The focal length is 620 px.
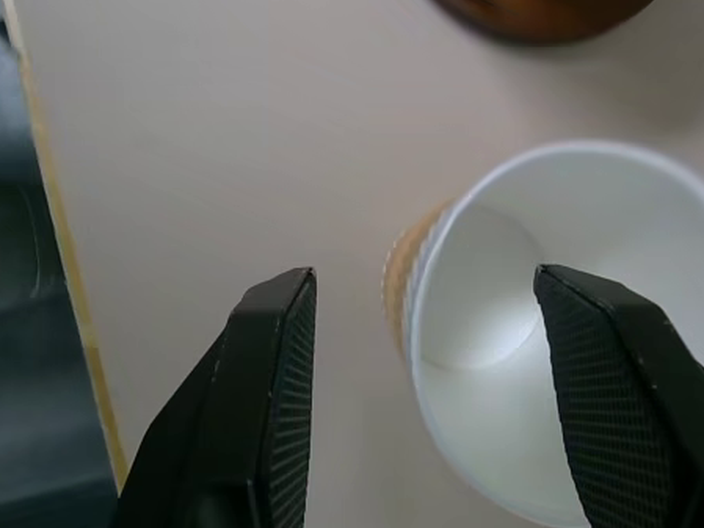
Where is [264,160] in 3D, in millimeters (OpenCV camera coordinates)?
(-28, -33, 197)

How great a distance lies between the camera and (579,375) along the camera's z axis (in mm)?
86

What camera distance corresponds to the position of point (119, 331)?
195 millimetres

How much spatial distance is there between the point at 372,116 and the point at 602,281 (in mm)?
125

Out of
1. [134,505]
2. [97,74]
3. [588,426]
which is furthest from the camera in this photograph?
[97,74]

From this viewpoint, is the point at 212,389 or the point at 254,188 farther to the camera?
the point at 254,188

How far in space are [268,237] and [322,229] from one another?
0.057 feet

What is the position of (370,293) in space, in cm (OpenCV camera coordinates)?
(0.6, 0.9, 20.3)

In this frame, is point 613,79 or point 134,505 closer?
point 134,505

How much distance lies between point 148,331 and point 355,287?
6.7 cm

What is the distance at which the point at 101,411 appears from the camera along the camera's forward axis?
0.198 metres

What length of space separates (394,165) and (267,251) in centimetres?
5.0

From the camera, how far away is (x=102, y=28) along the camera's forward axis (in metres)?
0.187

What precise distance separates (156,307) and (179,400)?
0.430ft

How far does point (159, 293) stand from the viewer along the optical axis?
7.72 inches

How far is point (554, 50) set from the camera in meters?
0.207

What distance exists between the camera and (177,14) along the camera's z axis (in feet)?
0.624

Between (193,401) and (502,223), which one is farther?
(502,223)

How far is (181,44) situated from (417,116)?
7.9 cm

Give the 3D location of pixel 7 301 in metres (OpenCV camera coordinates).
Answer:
(-0.202, 0.022, 0.366)

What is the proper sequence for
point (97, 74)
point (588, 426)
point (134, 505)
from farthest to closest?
1. point (97, 74)
2. point (588, 426)
3. point (134, 505)

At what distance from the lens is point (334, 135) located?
200 mm

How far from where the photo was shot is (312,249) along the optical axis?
0.660 feet
